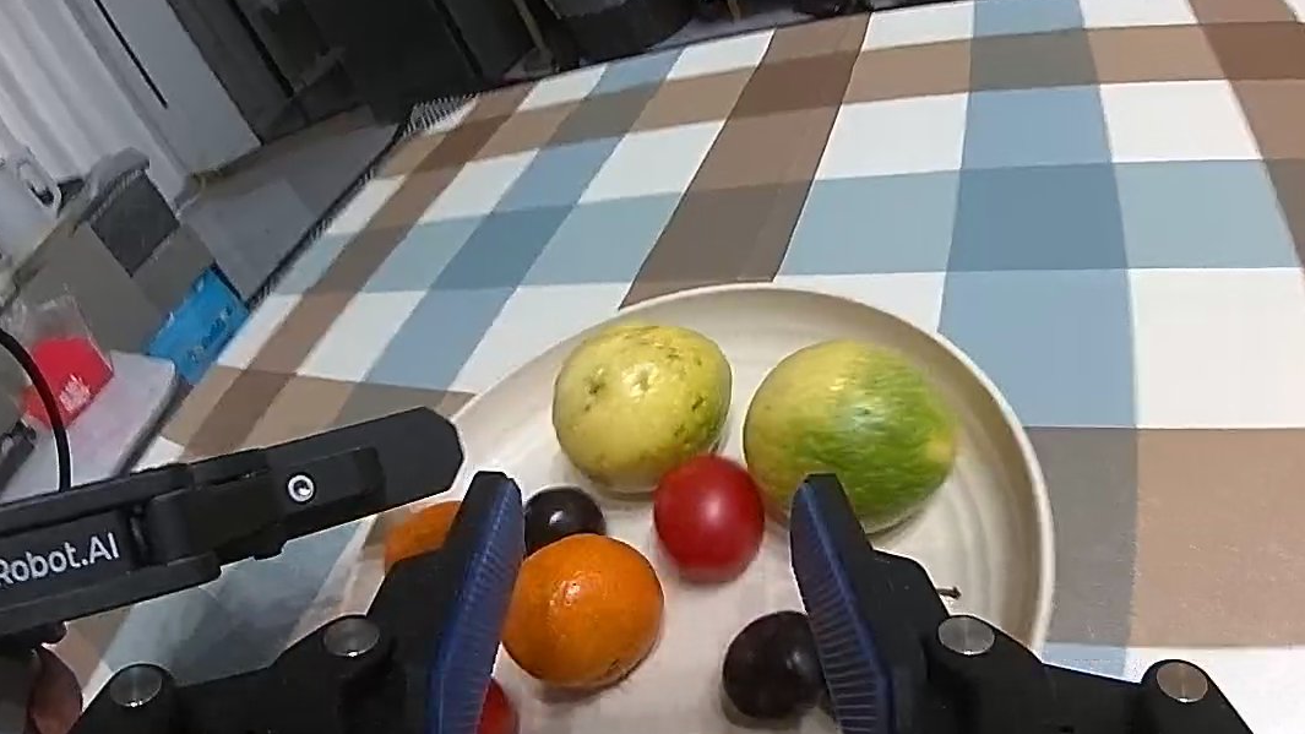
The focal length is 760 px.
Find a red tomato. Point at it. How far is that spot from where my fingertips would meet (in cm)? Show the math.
Where the fingertips would meet: at (662, 520), depth ≈ 12.9 cm
Red tomato: at (705, 500), depth ≈ 18.7 cm
Ahead = object depth - fingertip depth = 18.7 - 12.9 = 5.8 cm
Right of the fingertips ≈ 1.1 cm
Down from the fingertips ≈ 1.1 cm
Straight-line distance = sqrt(ahead^2 + right^2 + down^2) = sqrt(5.8^2 + 1.1^2 + 1.1^2) = 6.0 cm
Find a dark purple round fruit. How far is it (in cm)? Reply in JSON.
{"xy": [773, 677], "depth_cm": 14.9}
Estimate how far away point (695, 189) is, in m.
0.357
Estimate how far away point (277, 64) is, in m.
2.480
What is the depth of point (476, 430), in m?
0.253
